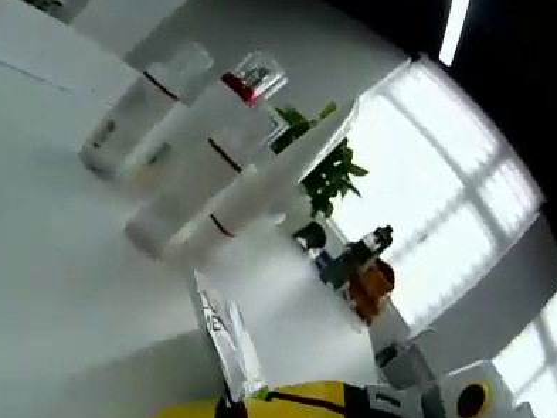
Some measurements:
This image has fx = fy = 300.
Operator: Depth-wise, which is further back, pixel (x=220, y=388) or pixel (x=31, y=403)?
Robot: pixel (x=220, y=388)
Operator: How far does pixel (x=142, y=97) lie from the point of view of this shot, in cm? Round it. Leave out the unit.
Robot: 20
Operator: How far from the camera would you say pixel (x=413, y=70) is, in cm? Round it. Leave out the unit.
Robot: 227
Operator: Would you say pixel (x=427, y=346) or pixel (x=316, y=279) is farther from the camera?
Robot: pixel (x=427, y=346)
